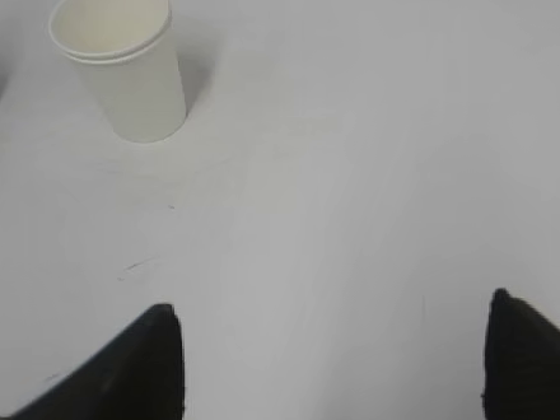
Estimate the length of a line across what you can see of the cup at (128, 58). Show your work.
Actual size: about 6.3 cm
Opposite edges: (87, 87), (170, 30)
Size in pixels = sqrt((170 - 87)^2 + (87 - 30)^2) = 101 px
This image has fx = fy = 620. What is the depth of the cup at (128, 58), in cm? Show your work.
Depth = focal length * actual size / size in pixels = 620 * 6.3 / 101 = 38.7 cm
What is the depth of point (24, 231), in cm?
40.4
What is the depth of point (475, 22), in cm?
51.3
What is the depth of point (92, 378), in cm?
8.9
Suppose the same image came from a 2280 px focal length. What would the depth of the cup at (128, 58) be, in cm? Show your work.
Depth = focal length * actual size / size in pixels = 2280 * 6.3 / 101 = 142.2 cm
